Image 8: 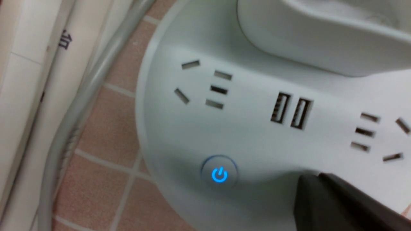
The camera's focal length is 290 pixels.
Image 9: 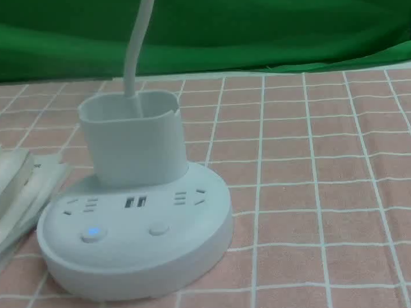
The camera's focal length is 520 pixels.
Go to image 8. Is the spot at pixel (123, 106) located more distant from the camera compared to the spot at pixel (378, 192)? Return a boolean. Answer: True
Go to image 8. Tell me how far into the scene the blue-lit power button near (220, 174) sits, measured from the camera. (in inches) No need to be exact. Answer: 5
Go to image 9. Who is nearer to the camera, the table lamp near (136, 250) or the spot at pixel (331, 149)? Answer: table lamp near (136, 250)
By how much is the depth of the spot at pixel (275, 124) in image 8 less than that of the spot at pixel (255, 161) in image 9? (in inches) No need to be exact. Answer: 14
